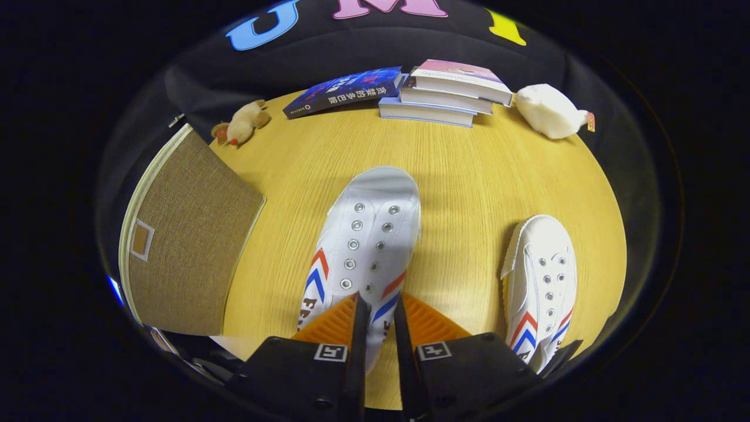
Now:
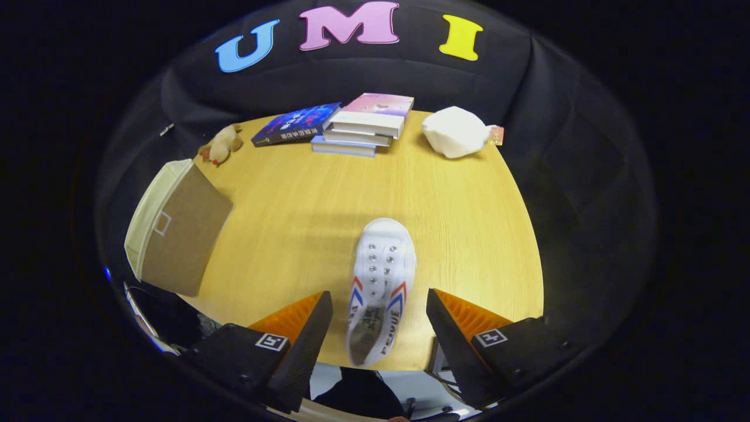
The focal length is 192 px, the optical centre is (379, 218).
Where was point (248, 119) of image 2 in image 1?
[274, 97]
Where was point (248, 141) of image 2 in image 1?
[278, 113]
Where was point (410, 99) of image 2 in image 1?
[488, 70]
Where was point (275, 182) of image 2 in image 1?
[330, 159]
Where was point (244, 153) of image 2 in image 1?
[274, 128]
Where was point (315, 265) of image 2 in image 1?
[438, 300]
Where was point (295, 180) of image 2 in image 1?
[365, 155]
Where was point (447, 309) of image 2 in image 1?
on the gripper
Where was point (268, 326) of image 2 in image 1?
on the gripper
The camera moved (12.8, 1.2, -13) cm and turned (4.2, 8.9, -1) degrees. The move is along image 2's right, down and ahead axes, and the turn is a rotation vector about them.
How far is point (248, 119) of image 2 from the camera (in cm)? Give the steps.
In image 1: (274, 97)
Lens distortion: too large to triangulate
Depth ~ 65.3 cm
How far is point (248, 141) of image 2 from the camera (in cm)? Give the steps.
In image 1: (278, 113)
Lens distortion: too large to triangulate
Depth ~ 50.9 cm
